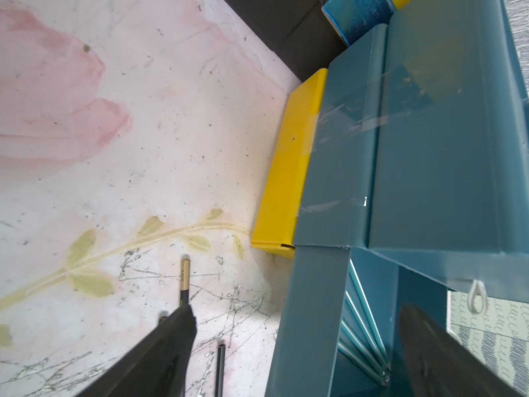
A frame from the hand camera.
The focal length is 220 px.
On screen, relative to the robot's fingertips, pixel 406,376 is lower.
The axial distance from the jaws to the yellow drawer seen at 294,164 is 16.3 cm.
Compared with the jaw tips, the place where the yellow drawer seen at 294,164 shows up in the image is higher.
